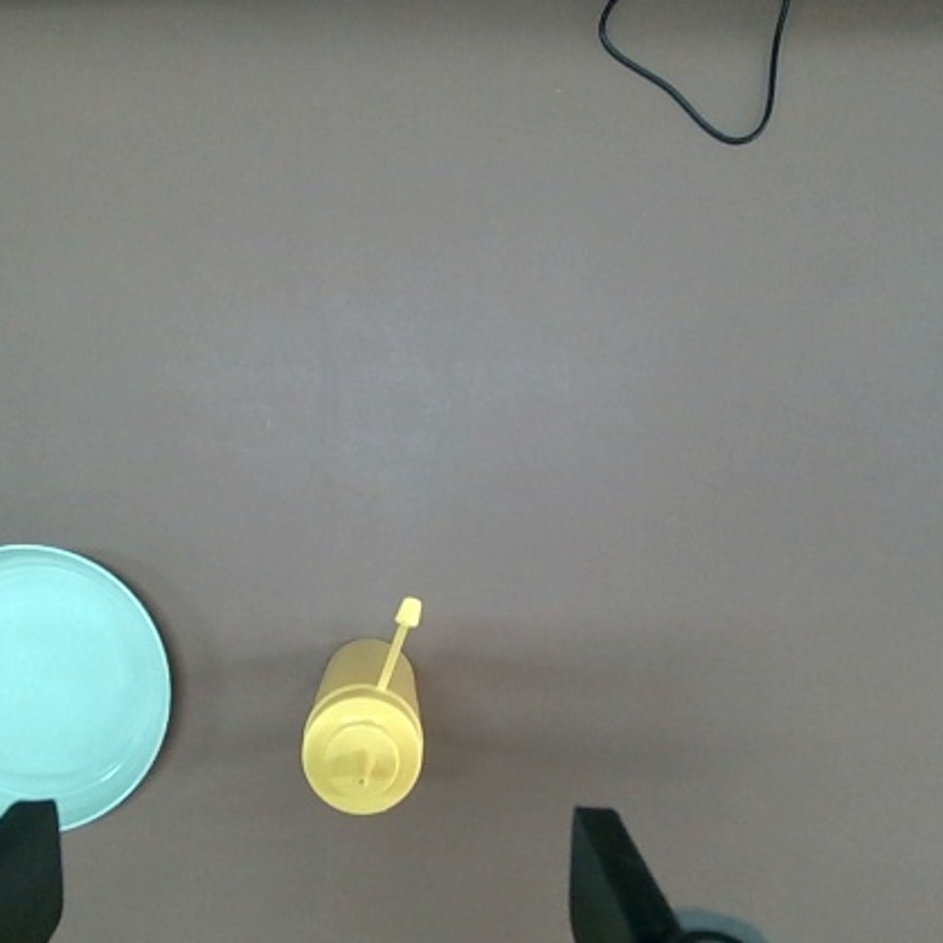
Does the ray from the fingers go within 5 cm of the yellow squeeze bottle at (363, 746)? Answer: No
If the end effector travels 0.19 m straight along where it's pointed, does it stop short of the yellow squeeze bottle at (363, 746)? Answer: Yes
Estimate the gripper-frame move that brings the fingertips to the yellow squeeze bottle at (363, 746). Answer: 0.4 cm to the right, 8.8 cm down and 26.2 cm forward
